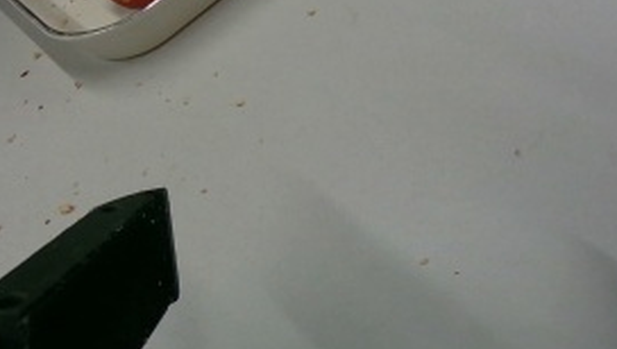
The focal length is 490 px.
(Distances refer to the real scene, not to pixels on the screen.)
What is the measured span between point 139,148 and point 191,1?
58 millimetres

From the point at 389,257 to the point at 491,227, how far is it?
0.084 ft

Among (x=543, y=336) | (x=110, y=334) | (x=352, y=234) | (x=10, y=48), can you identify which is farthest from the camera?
(x=10, y=48)

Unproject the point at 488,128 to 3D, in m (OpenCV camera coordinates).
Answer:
(0.049, -0.013, 0.130)

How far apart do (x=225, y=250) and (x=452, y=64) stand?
8.5 cm

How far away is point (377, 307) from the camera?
0.372 feet

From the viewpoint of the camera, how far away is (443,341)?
0.105 meters

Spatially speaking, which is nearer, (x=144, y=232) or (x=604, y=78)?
(x=144, y=232)

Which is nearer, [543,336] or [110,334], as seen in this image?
[110,334]

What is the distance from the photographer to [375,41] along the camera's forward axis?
6.29 inches

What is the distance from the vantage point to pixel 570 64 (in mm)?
133

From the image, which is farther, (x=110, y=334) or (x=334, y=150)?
(x=334, y=150)

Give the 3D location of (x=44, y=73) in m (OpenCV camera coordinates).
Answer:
(-0.101, -0.039, 0.200)

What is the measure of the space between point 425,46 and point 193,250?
0.092 m

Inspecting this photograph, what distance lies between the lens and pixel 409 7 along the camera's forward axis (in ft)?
0.538

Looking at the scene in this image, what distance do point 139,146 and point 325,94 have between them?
0.062m

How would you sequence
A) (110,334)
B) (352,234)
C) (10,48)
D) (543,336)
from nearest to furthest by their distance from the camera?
(110,334) < (543,336) < (352,234) < (10,48)

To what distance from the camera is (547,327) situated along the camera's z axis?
0.100m

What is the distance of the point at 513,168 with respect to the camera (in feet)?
0.399

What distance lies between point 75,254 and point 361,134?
0.287ft

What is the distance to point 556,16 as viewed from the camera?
0.144m

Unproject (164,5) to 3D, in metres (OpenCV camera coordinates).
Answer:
(-0.049, -0.058, 0.174)

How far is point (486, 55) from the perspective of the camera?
0.144 meters
